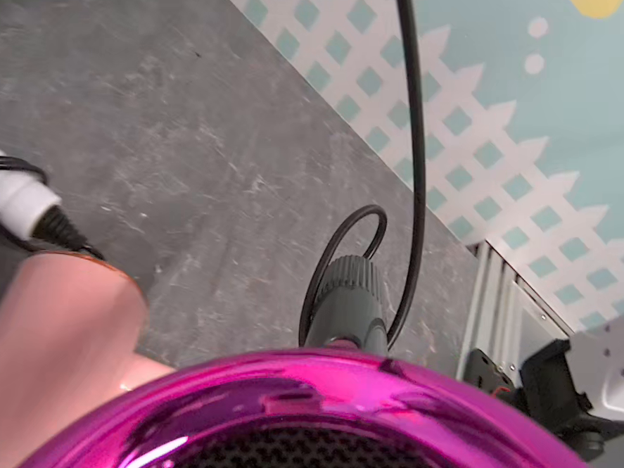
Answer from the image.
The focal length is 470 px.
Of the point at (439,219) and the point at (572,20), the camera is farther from the point at (439,219).
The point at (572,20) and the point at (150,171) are 48.5 cm apart.
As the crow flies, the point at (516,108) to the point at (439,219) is 16.3 cm.
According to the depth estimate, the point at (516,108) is 62.7 cm from the camera.
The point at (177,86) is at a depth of 49.9 cm.
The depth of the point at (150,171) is 41.8 cm.
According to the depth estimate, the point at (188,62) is 52.9 cm from the camera.
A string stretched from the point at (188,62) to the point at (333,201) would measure 21.2 cm.
